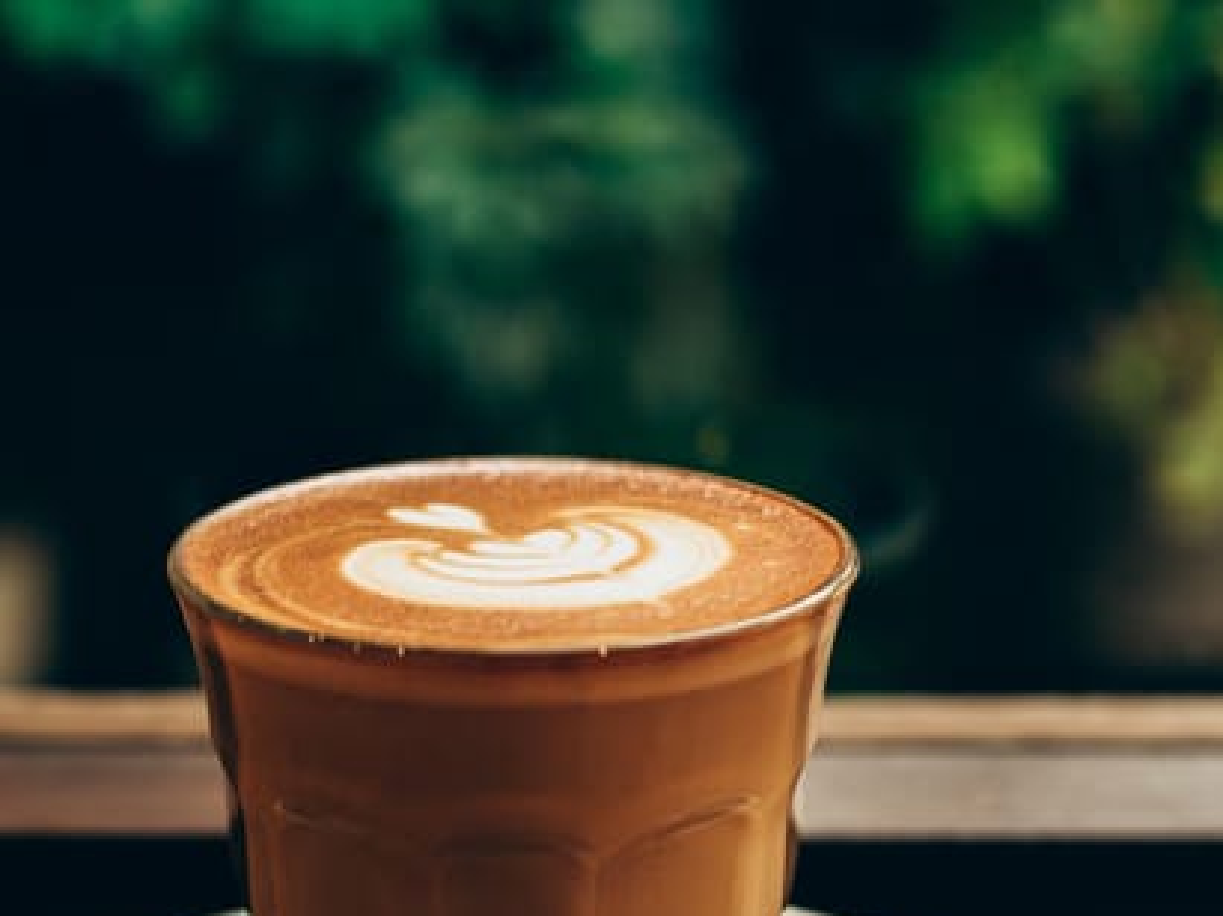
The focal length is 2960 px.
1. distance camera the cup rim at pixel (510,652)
0.336 m
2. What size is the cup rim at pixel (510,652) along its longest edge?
0.085 m
